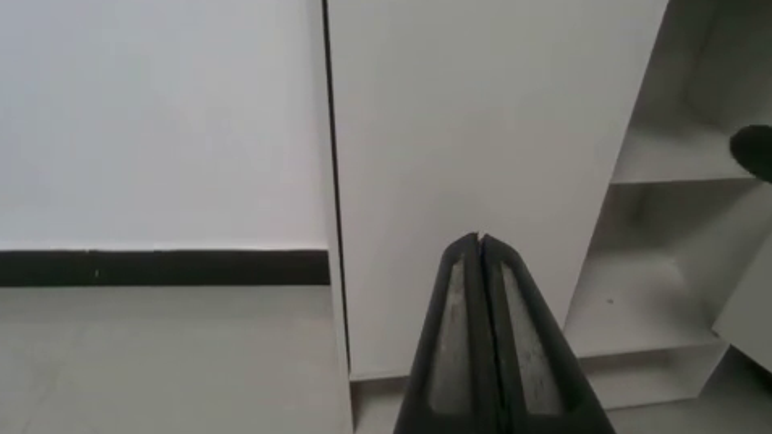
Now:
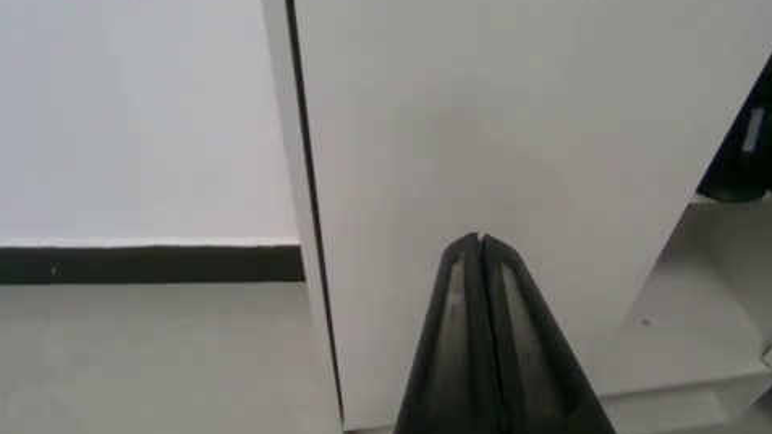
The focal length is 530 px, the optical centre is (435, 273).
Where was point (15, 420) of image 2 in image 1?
[62, 396]
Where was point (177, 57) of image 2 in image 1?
[221, 85]
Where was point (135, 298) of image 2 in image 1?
[167, 297]
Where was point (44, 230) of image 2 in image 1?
[93, 236]
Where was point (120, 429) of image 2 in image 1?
[154, 405]
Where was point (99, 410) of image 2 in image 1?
[136, 389]
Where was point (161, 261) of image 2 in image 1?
[192, 264]
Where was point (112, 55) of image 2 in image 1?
[169, 84]
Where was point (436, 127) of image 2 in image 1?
[431, 105]
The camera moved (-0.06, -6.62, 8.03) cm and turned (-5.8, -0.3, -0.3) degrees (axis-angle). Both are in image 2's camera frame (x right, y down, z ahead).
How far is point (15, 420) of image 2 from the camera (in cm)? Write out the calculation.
Match in image 1: (62, 396)
Lens distortion: small
Without the rotation = (62, 396) rotated by (5.8, 0.3, 0.3) degrees = (72, 338)
Shift in y = 338 - 420 = -82 px
Pixels from centre = 338 - 273 = 65 px
Depth = (focal length × move down - pixels from centre × move ahead) / shift = (530 × (-6.62) - 65 × 8.03) / (-82) = (-3508.6 - 521.95) / (-82) = -4030.55 / (-82) = 49.2 cm
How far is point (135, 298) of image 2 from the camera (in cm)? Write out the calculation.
Match in image 1: (167, 297)
Lens distortion: small
Without the rotation = (167, 297) rotated by (5.8, 0.3, 0.3) degrees = (170, 242)
Shift in y = 242 - 298 = -56 px
Pixels from centre = 242 - 273 = -31 px
Depth = (focal length × move down - pixels from centre × move ahead) / shift = (530 × (-6.62) - (-31) × 8.03) / (-56) = (-3508.6 - (-248.93)) / (-56) = -3259.67 / (-56) = 58.2 cm
